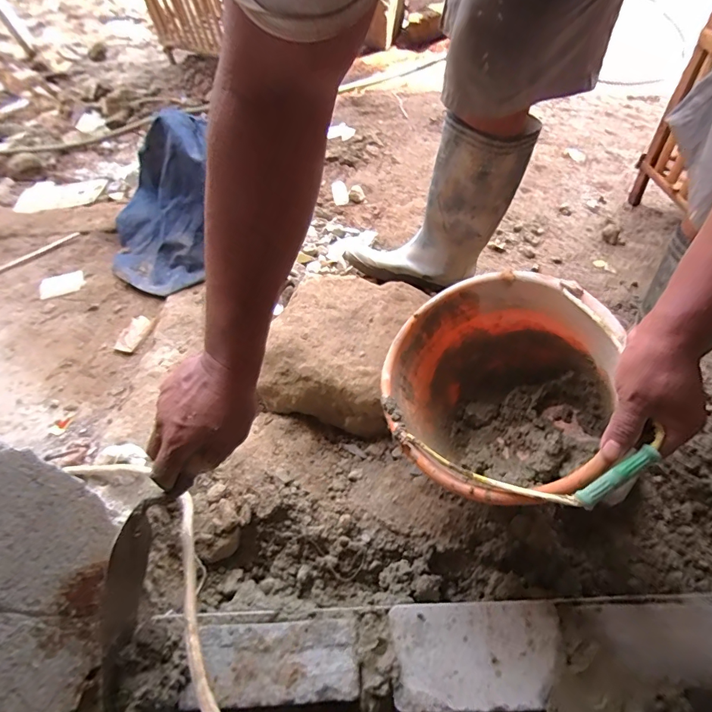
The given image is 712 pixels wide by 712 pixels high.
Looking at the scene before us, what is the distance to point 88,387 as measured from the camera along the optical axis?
72.6 cm

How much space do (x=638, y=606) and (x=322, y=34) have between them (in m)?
0.658

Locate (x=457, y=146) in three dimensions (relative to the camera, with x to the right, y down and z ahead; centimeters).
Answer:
(16.2, -33.4, 62.5)

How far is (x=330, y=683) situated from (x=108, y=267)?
912mm

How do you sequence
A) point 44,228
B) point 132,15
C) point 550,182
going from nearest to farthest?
1. point 44,228
2. point 550,182
3. point 132,15

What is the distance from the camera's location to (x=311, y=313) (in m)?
0.716

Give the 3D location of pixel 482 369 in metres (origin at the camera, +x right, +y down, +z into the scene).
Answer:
(0.211, 0.022, 0.656)

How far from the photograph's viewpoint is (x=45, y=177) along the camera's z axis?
1298mm

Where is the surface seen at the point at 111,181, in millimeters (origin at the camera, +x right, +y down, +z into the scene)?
(-702, -504, 1164)

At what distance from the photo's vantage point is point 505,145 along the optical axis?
59.7 centimetres

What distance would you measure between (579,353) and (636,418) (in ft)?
0.652

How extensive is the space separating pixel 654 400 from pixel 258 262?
0.362 meters

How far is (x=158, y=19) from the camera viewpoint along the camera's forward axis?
1.599 meters

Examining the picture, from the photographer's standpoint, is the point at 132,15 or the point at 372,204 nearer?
the point at 372,204

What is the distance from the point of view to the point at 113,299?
0.855 m

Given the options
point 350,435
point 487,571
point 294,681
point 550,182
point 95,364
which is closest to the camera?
point 294,681

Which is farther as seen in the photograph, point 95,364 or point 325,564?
point 95,364

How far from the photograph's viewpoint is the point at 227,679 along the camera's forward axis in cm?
44.5

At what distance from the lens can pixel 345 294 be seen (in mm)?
748

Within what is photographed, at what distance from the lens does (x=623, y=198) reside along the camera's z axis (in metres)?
1.055

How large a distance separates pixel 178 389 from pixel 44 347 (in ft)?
2.025

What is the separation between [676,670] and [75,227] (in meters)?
1.332

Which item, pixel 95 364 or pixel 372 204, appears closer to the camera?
pixel 95 364
